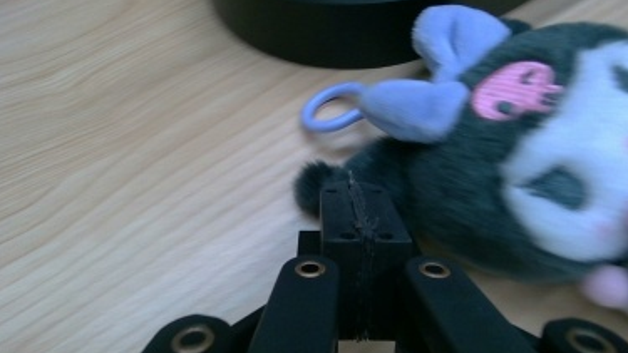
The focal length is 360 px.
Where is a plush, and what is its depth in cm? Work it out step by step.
Location: (518, 161)
Edges: (472, 263), (554, 26)
Size in the image = sqrt((554 - 472)^2 + (263 - 26)^2) = 251 px
Physical size ≈ 6.1 cm
Distance from the camera = focal length * physical size / size in the image = 360 * 6.1 / 251 = 8.7 cm
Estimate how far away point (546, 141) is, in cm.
8.4
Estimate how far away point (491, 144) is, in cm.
9.1
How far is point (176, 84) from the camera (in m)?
0.158
